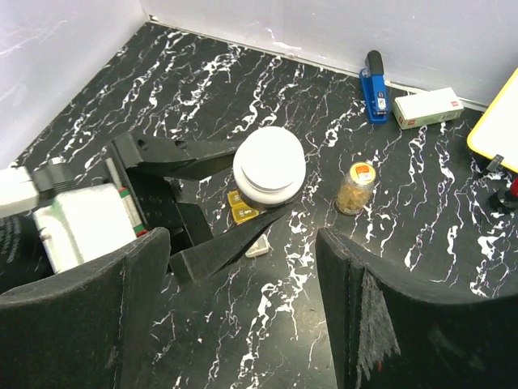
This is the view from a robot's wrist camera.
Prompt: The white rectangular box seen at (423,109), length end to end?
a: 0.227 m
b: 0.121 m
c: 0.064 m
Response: b

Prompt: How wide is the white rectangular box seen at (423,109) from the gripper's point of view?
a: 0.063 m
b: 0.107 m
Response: a

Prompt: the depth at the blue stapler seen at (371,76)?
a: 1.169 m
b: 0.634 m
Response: b

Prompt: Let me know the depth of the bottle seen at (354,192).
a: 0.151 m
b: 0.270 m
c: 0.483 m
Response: c

